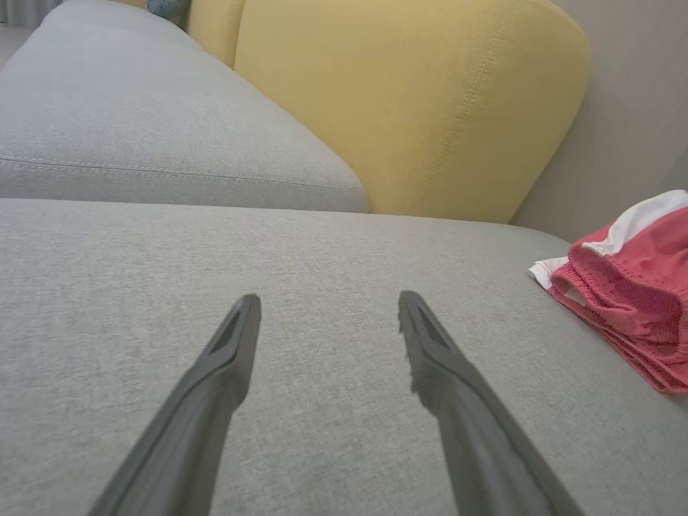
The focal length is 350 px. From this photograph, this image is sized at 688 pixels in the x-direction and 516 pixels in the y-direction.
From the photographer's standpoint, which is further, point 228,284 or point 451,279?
point 451,279

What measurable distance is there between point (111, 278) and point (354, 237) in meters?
0.192

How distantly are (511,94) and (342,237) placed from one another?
16.09 inches

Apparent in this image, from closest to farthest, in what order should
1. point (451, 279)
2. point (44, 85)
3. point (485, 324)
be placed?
point (485, 324) → point (451, 279) → point (44, 85)

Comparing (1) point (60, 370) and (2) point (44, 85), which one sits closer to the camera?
(1) point (60, 370)

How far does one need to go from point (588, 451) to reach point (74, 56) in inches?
34.37

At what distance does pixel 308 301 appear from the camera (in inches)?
8.12

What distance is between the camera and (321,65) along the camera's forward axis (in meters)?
0.807

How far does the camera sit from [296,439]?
0.132 meters

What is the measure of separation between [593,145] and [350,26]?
524 millimetres

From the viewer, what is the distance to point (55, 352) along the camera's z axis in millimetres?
131

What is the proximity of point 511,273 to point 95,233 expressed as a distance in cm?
34.6

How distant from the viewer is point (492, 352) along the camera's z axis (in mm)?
221

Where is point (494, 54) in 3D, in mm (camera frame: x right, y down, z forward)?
(212, -286, 506)

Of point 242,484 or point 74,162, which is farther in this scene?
point 74,162

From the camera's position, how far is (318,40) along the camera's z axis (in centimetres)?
82.2

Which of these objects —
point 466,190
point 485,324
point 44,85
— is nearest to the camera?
point 485,324

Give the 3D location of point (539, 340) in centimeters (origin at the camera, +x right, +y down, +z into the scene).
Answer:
(13.9, 5.9, 25.0)

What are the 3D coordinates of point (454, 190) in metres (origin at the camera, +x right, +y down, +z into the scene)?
(0.184, -0.113, 0.601)

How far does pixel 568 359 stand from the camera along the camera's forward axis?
0.243 meters

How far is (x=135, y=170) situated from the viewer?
1.291ft

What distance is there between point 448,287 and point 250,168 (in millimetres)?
325

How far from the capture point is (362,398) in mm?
159
